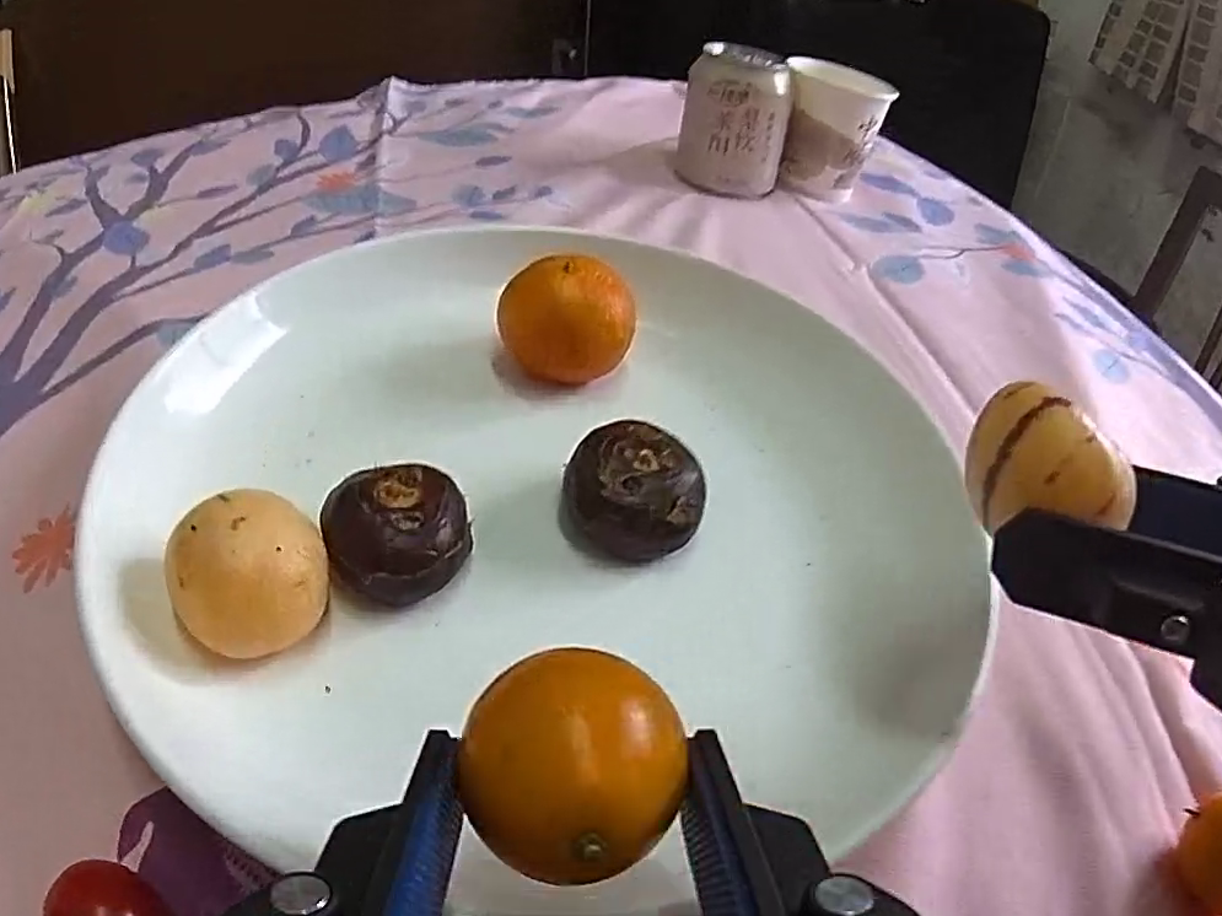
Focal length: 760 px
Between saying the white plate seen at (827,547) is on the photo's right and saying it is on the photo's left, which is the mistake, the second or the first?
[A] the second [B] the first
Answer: A
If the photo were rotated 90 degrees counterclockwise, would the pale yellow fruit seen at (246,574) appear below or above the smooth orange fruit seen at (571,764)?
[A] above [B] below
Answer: B
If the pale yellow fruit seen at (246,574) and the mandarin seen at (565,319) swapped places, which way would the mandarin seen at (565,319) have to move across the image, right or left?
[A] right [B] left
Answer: B
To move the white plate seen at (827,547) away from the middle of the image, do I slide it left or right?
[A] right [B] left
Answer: A
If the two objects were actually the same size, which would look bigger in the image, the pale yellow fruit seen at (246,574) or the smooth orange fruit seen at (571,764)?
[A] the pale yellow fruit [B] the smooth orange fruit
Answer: B
